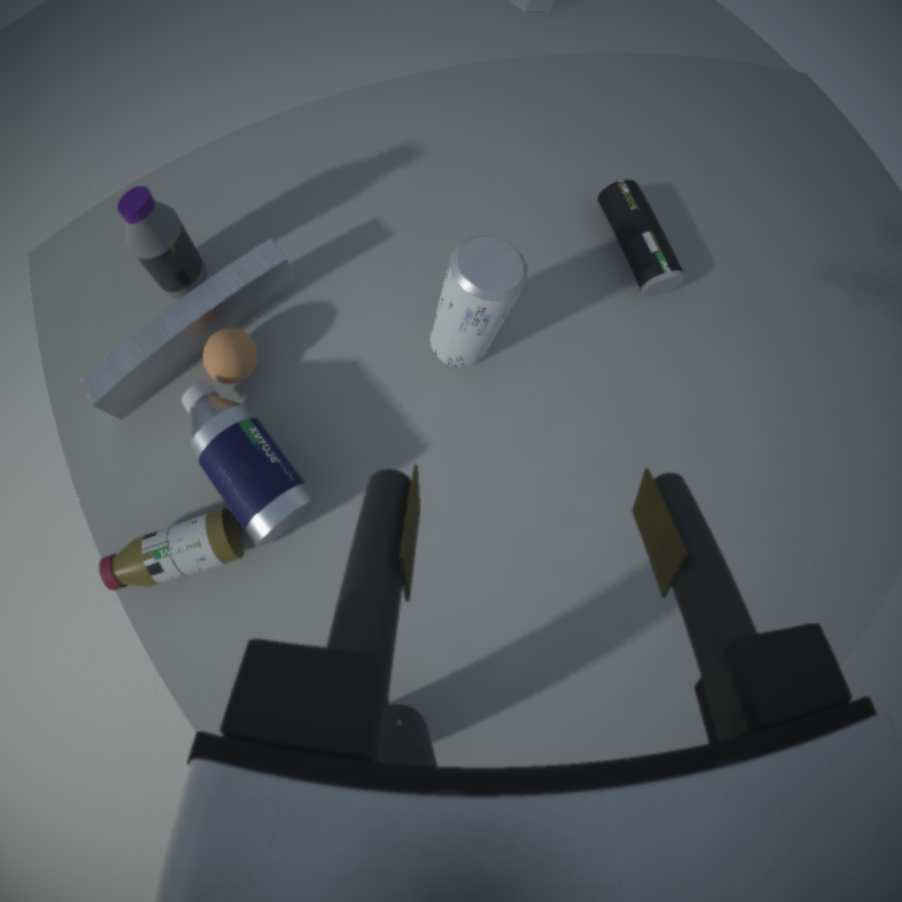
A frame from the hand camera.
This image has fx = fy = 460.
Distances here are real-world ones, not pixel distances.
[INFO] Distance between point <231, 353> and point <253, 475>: 10.6 centimetres
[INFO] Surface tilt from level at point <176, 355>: 90 deg
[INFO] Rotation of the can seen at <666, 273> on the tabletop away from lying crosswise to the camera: 74 deg
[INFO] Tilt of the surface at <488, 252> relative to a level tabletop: 0 deg
